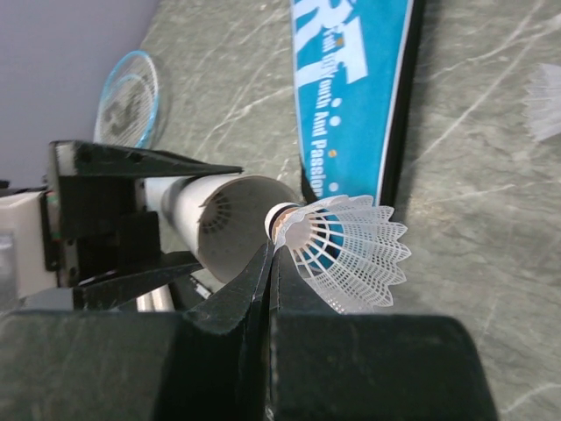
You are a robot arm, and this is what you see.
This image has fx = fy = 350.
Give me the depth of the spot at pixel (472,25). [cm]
approximately 37.1 centimeters
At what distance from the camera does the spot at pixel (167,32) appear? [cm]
approximately 70.2 centimeters
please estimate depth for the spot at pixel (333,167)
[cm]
approximately 39.0 centimeters
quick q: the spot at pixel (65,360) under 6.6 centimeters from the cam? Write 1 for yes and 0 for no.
1
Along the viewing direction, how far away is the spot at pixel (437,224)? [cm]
approximately 34.6 centimeters
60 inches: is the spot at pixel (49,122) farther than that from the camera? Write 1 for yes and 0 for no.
0
